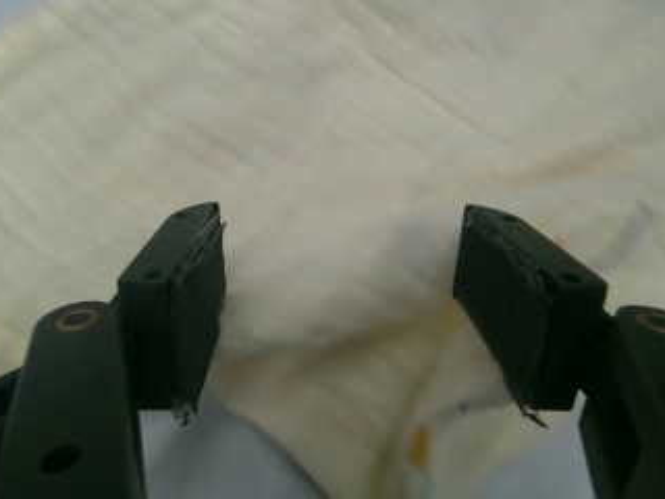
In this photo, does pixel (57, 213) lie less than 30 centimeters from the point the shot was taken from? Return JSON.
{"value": true}
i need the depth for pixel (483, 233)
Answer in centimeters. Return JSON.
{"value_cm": 9.9}
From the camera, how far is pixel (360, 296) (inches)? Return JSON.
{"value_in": 5.1}
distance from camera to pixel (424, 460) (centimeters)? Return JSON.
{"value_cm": 12.3}
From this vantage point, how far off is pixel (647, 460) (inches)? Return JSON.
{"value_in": 2.3}
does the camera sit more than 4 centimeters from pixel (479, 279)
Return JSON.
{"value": true}
